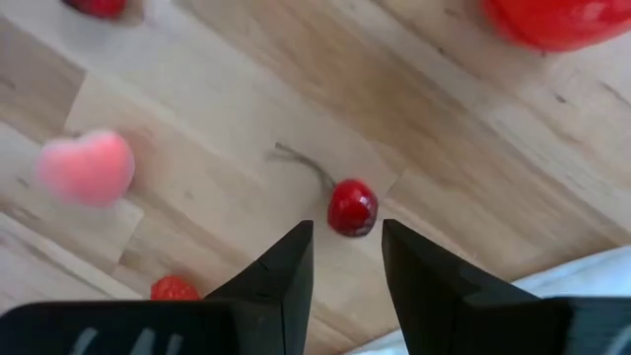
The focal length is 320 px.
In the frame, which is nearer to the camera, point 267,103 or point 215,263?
point 267,103

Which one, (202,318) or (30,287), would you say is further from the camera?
(30,287)

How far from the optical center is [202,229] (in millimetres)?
154

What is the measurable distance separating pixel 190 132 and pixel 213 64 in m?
0.03

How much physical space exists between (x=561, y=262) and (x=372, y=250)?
0.09 metres

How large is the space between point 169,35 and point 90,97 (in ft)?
0.16

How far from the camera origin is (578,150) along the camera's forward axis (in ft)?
0.43

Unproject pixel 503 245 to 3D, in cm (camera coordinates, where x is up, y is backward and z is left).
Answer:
(-3.0, -14.4, -8.3)

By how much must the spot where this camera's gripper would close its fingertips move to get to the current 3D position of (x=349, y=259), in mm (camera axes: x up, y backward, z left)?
(-20, -44, -4)

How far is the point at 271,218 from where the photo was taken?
5.89 inches

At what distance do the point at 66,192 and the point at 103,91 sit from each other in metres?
0.05

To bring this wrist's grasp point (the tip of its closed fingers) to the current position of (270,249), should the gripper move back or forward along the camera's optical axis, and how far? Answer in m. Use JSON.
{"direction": "back", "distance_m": 0.029}

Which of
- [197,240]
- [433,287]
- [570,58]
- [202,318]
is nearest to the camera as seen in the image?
[202,318]

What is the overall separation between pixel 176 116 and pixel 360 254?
0.10 m

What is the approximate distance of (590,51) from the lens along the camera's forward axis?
0.406 ft

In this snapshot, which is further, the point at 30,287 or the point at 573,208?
the point at 30,287

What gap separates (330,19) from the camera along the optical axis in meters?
0.13

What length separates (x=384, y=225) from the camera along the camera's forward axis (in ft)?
0.34

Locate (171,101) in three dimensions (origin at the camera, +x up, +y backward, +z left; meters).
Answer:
(0.034, -0.139, 0.065)

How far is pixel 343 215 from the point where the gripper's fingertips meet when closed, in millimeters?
22

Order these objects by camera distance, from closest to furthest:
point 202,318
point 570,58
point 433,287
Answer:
1. point 202,318
2. point 433,287
3. point 570,58

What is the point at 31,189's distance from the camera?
15.6 centimetres

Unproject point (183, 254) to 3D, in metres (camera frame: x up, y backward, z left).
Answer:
(-0.038, -0.158, 0.068)

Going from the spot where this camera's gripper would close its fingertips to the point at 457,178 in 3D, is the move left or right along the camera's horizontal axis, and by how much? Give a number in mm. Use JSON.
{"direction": "right", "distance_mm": 50}

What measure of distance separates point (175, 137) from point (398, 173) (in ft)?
0.33

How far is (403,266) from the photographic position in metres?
0.08

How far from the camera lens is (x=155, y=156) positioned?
14.6 centimetres
